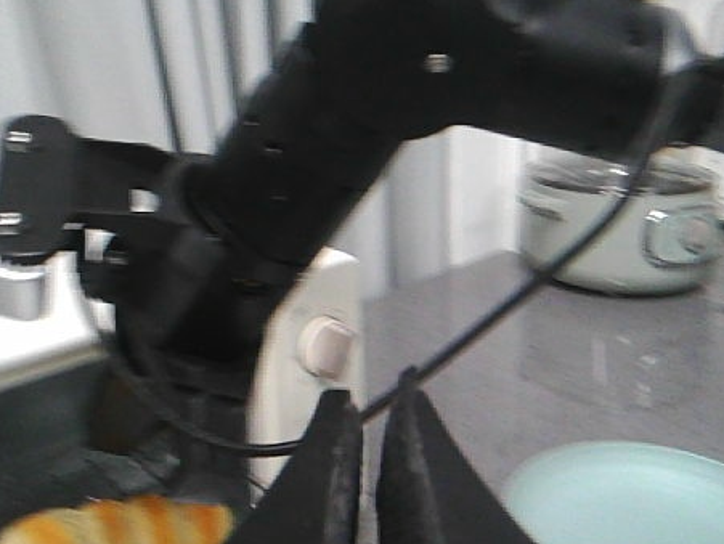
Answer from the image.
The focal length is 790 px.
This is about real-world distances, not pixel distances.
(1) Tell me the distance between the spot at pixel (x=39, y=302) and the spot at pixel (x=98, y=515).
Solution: That's roughly 16.6 centimeters.
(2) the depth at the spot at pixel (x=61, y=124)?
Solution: 28.3 centimeters.
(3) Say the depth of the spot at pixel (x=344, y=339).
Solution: About 47.9 centimeters.
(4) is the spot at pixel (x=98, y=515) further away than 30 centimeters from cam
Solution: Yes.
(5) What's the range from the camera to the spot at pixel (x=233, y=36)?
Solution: 84.7 centimeters or so.
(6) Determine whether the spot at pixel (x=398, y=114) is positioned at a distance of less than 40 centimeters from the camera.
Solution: Yes.
